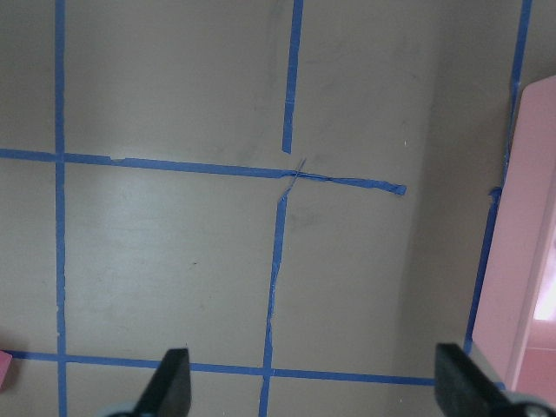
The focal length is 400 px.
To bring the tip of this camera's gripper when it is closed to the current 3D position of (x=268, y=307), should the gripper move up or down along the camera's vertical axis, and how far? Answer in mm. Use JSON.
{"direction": "down", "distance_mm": 55}

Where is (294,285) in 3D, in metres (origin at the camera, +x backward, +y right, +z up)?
(-0.461, 0.018, -0.086)

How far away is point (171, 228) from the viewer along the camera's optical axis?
447mm

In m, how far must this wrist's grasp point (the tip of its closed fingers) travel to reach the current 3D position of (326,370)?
0.348

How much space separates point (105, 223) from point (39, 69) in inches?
6.84

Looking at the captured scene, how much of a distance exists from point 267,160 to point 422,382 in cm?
32.4

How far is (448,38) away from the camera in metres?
0.417

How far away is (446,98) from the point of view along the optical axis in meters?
0.427

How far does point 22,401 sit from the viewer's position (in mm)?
482

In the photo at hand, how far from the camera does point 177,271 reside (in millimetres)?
456

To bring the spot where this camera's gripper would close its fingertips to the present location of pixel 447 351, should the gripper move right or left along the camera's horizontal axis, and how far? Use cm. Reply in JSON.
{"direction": "right", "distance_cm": 4.5}

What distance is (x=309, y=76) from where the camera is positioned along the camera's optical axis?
1.384 ft

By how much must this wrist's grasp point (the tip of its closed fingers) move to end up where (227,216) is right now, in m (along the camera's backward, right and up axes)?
(-0.286, -0.070, 0.050)

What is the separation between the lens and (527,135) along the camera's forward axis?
406 mm

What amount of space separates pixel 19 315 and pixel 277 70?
0.402m

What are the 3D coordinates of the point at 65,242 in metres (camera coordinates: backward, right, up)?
(-0.449, -0.238, -0.037)

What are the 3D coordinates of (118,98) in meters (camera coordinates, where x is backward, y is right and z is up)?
(-0.423, -0.169, 0.117)

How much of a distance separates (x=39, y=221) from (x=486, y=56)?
1.678 ft

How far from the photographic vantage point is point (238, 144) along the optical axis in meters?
0.433

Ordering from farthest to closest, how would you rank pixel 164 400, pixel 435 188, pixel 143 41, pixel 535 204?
pixel 435 188
pixel 143 41
pixel 535 204
pixel 164 400

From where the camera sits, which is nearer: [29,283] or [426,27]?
[426,27]

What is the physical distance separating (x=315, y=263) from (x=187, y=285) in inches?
5.83

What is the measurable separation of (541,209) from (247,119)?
29.7 cm

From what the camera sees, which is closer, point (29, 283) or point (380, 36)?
point (380, 36)

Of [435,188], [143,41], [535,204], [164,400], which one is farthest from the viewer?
[435,188]

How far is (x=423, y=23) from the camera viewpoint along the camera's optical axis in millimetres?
414
